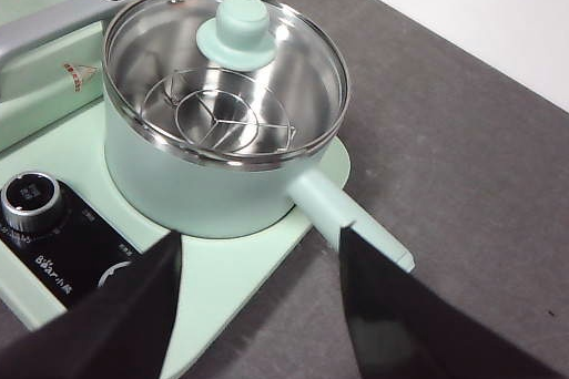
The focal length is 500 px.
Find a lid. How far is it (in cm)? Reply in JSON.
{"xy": [217, 99], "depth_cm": 36.4}
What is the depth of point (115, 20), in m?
0.30
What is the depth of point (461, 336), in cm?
7.5
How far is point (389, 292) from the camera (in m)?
0.09
